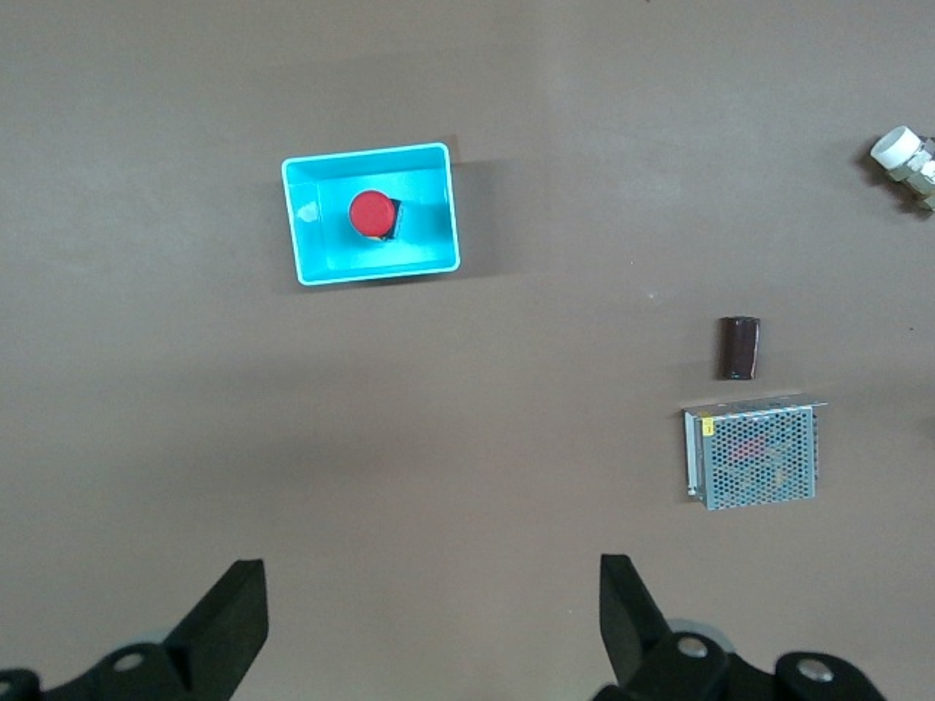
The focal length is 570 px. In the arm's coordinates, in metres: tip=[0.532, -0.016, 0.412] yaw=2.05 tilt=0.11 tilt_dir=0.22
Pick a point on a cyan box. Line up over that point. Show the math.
Cyan box: at (301, 219)
Where the gripper would land: (473, 338)
Gap right in the image ≈ -0.151 m
Gap up in the image ≈ 0.119 m
Image right, in the arm's axes = (cos(yaw), sin(yaw)) = (cos(2.05), sin(2.05)) = (-0.461, 0.887)
Image up, in the arm's axes = (-sin(yaw), cos(yaw)) = (-0.887, -0.461)
Move = gap right × image right + gap up × image up = -0.151 × (-0.461, 0.887) + 0.119 × (-0.887, -0.461) = (-0.036, -0.189) m
Goal = tip + move = (0.532, -0.016) + (-0.036, -0.189) = (0.496, -0.205) m
Distance to move = √((-0.036)² + (-0.189)²) = 0.192 m
Already lined up (within 0.02 m)? 0.192 ≥ 0.02, so no
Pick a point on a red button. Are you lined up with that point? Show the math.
Red button: at (373, 213)
Where the gripper would land: (473, 338)
Gap right in the image ≈ -0.081 m
Gap up in the image ≈ 0.122 m
Image right, in the arm's axes = (cos(yaw), sin(yaw)) = (cos(2.05), sin(2.05)) = (-0.461, 0.887)
Image up, in the arm's axes = (-sin(yaw), cos(yaw)) = (-0.887, -0.461)
Move = gap right × image right + gap up × image up = -0.081 × (-0.461, 0.887) + 0.122 × (-0.887, -0.461) = (-0.071, -0.128) m
Goal = tip + move = (0.532, -0.016) + (-0.071, -0.128) = (0.461, -0.144) m
Distance to move = √((-0.071)² + (-0.128)²) = 0.146 m
Lined up (within 0.02 m)? 0.146 ≥ 0.02, so no
